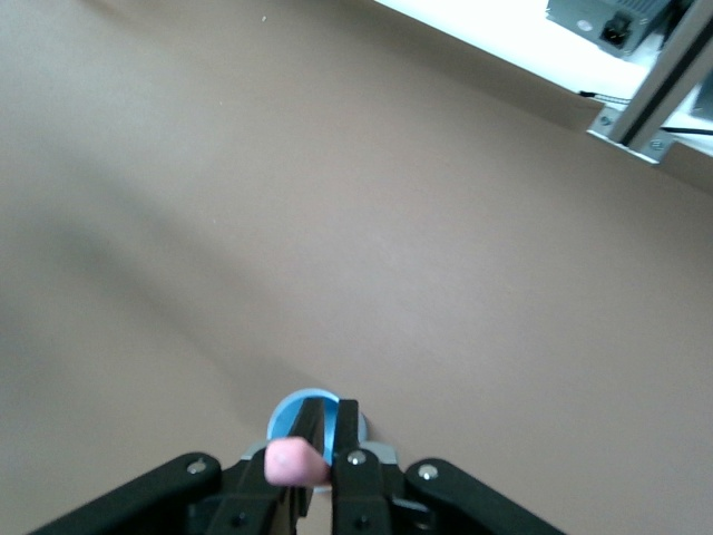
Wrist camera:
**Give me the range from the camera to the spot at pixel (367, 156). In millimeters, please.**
I'd say 536 mm.

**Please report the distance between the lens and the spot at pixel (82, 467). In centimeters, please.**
About 50 cm from the camera.

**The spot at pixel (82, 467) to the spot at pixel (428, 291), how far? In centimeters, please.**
Just about 45 cm.

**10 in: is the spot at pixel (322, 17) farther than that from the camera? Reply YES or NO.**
YES.

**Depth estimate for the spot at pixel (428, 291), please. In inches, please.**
The depth is 19 in.

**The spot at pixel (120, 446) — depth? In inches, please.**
Roughly 20 in from the viewpoint.

